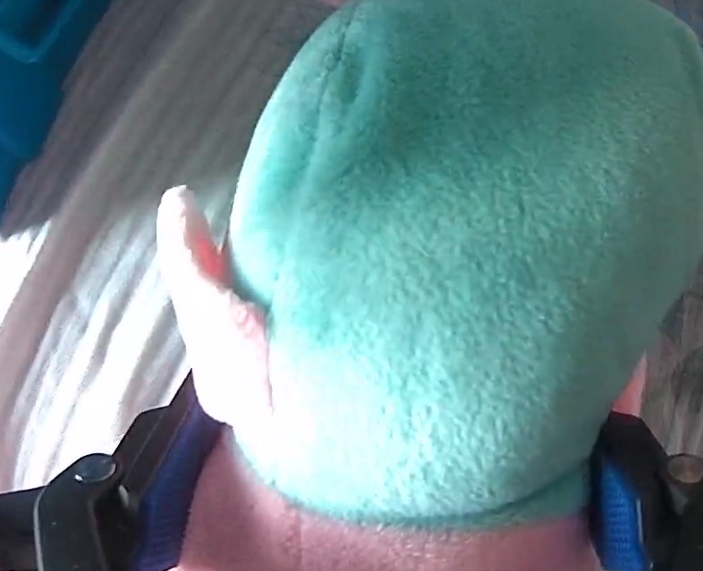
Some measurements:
Next: the pig plush at 458,256 or the surface at 259,103, which is closer to the camera?
Answer:
the pig plush at 458,256
Report the depth value at the surface at 230,108. Answer in cm.
Answer:
17.4 cm
Which of the surface at 89,367 and the surface at 589,327 is the camera farther from?
Answer:
the surface at 89,367
distance camera the surface at 698,506
Answer in cm.
Answer:
6.7 cm
Looking at this photo, what's the depth of the surface at 289,432 in cm?
Answer:
8.2 cm
